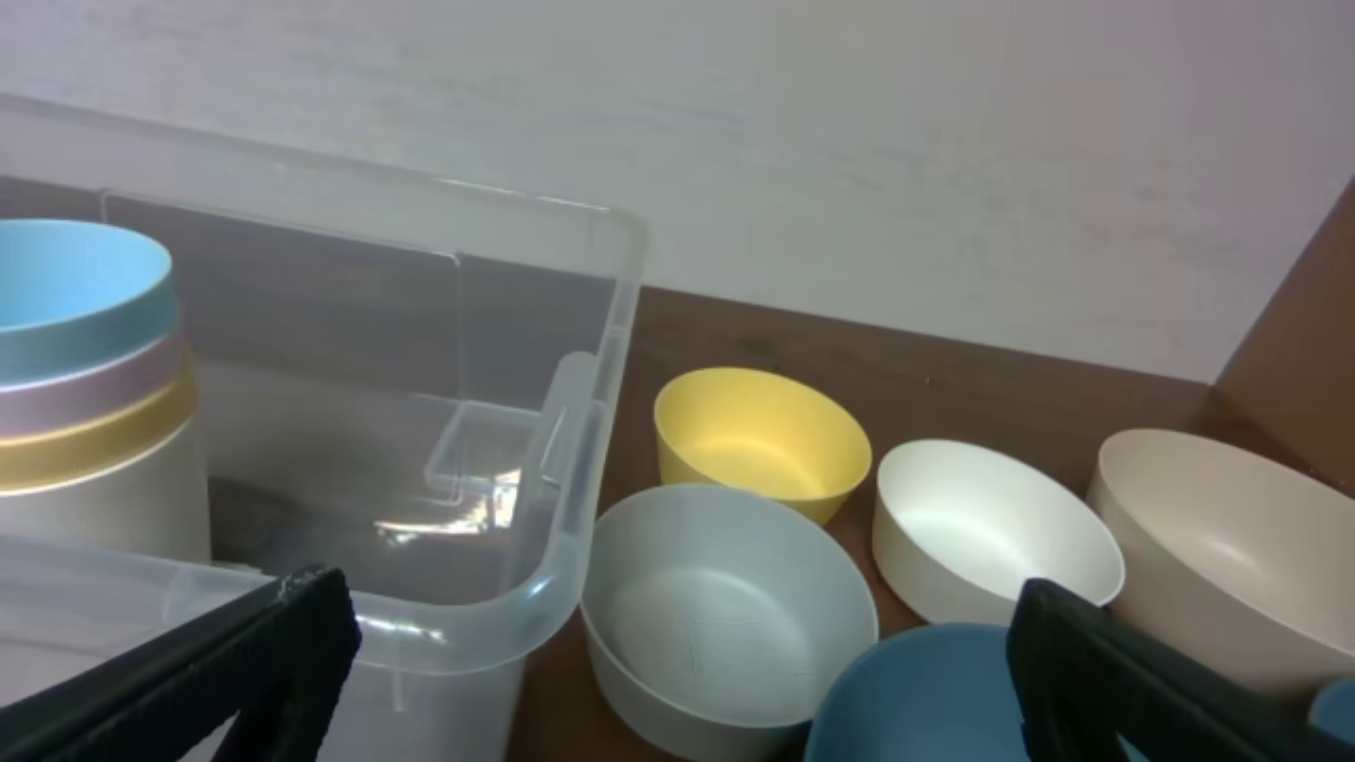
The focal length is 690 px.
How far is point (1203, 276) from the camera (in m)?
0.587
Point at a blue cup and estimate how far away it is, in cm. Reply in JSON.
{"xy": [87, 288], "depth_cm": 21.6}
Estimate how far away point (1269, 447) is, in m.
0.546
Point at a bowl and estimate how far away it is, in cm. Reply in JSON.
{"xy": [731, 623], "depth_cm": 30.3}
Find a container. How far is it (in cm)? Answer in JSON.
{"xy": [985, 528], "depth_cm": 38.4}
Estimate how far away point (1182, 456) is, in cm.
40.4
